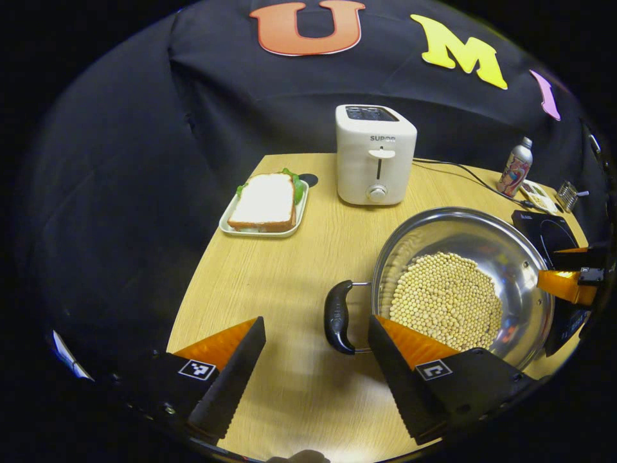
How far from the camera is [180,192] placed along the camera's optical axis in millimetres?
514

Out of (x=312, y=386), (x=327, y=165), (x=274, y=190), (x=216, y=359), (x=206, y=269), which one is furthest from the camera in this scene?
(x=327, y=165)

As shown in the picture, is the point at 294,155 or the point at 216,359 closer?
the point at 216,359

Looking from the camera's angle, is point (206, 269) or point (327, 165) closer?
point (206, 269)

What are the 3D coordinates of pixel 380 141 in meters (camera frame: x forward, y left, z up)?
(0.255, -0.101, 0.148)

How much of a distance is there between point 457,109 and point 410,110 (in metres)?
0.172

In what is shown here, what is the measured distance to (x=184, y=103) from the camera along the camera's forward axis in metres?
0.417

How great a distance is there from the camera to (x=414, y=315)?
21.7cm

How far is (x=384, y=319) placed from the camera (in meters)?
0.132

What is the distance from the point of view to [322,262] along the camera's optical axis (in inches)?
11.33

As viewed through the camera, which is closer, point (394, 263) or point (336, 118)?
point (394, 263)

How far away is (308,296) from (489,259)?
0.941 ft

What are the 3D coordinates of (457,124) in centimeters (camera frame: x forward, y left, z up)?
(43.8, -46.4, 39.3)

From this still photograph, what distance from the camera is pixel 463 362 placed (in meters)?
0.056

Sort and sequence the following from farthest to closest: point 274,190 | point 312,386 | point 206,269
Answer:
point 274,190, point 206,269, point 312,386

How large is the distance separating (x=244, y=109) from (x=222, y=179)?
0.265 meters

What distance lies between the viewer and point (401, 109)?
456mm

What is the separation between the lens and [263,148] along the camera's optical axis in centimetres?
58.5

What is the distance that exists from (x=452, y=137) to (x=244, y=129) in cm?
66.0

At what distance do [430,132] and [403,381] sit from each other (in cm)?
68.8

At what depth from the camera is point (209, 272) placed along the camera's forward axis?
292mm

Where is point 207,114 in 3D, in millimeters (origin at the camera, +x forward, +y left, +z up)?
(477, 316, 405)

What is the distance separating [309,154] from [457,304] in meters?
0.515
